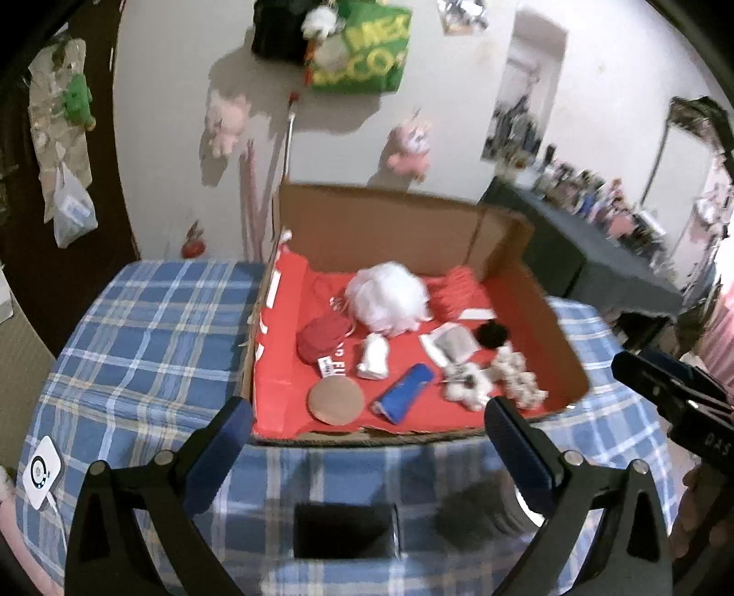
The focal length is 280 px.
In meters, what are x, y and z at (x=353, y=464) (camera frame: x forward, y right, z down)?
(0.224, -0.013, 0.129)

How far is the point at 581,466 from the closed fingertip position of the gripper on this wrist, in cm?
9.8

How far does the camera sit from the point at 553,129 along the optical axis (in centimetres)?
89.3

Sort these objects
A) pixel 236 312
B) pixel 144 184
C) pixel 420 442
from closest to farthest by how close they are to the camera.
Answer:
pixel 420 442 < pixel 236 312 < pixel 144 184

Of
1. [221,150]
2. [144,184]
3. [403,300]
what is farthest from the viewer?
[144,184]

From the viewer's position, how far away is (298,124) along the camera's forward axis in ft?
2.97

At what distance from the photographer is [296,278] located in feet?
1.17

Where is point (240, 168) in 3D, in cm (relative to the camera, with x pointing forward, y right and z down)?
(100.7, -55.0, -64.7)

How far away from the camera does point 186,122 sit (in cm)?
79.6

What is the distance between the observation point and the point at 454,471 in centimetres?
23.2

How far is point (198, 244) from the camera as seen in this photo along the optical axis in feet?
3.88

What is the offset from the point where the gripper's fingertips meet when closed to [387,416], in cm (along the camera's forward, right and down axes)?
(12.4, 1.9, 5.8)

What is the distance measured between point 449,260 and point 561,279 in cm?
57.7

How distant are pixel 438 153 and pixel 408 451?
3.868 ft

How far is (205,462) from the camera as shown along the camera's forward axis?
0.219 feet

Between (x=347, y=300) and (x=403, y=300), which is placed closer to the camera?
(x=403, y=300)

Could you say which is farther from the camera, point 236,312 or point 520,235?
point 520,235

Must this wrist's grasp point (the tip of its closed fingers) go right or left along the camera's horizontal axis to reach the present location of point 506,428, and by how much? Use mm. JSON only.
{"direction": "right", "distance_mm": 50}

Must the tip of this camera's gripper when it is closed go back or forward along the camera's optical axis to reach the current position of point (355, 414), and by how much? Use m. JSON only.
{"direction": "forward", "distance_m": 0.128}

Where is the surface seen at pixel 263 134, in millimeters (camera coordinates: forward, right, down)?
(916, -425, -751)

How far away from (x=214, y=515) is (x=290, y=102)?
119.9cm

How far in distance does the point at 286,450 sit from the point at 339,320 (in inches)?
5.99

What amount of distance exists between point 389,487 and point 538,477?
190 mm

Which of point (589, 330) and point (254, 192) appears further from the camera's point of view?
point (254, 192)

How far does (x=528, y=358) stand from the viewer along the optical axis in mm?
342

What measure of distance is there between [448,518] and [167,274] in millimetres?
501

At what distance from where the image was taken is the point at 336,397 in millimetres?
265
